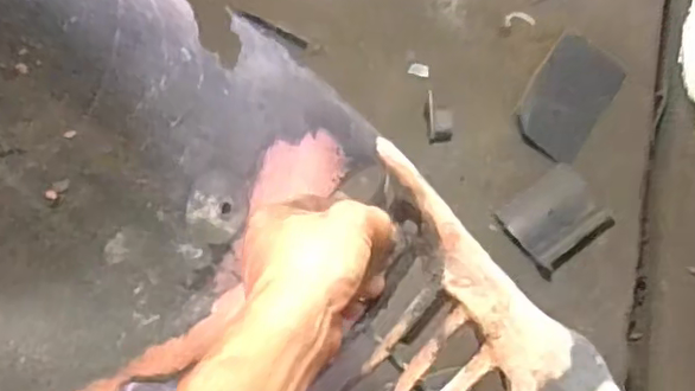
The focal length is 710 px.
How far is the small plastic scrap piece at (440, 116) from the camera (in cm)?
63.0
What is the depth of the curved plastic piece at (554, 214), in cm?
60.0
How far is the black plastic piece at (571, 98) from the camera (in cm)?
64.3
